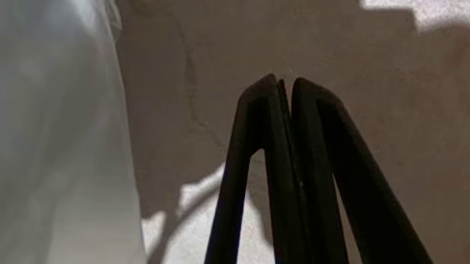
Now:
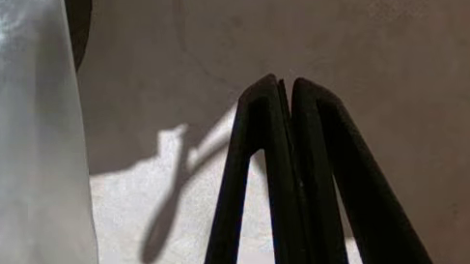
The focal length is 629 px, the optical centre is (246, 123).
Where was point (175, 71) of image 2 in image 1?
[186, 140]
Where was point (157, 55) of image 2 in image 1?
[168, 124]
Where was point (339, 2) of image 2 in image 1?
[351, 73]
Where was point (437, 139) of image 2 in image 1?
[450, 211]
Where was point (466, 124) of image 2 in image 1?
out of view
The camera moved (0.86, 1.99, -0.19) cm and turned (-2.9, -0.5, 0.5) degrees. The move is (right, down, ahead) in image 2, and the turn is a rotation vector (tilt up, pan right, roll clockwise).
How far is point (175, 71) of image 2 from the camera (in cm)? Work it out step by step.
Same point in image 1: (186, 140)
Lens distortion: small
Corrected for the turn = (186, 140) rotated by (2.9, 0.5, -0.5) degrees = (192, 109)
Parallax in y = 109 - 71 = 38 px
Pixels from centre = 109 - 123 = -14 px
Depth = (focal length · move down - pixels from centre · move ahead) / parallax = (629 · 1.99 - (-14) · (-0.19)) / 38 = (1251.71 - 2.66) / 38 = 1249.05 / 38 = 32.9 cm
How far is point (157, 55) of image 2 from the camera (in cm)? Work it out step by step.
Same point in image 1: (168, 124)
Lens distortion: small
Corrected for the turn = (168, 124) rotated by (2.9, 0.5, -0.5) degrees = (173, 93)
Parallax in y = 93 - 55 = 38 px
Pixels from centre = 93 - 123 = -30 px
Depth = (focal length · move down - pixels from centre · move ahead) / parallax = (629 · 1.99 - (-30) · (-0.19)) / 38 = (1251.71 - 5.7) / 38 = 1246.01 / 38 = 32.8 cm
